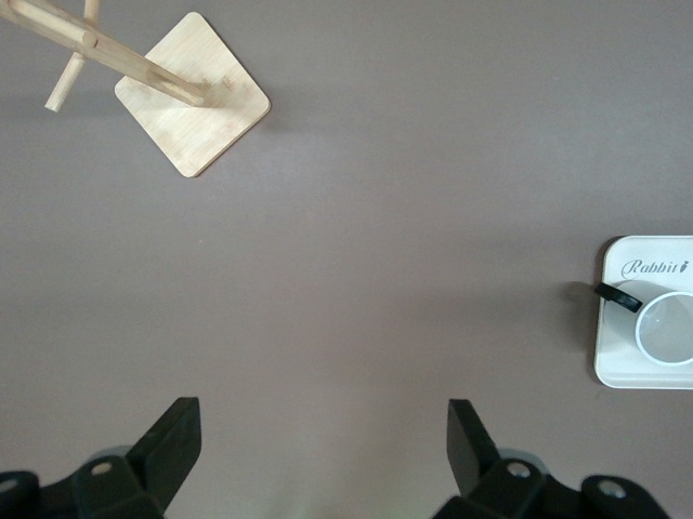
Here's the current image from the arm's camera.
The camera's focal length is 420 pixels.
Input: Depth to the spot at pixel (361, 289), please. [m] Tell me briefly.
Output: Estimated at 0.608 meters.
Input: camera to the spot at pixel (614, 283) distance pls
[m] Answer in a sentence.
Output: It's 0.582 meters away.
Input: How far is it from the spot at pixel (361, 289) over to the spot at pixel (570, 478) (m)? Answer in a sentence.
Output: It's about 0.435 meters.
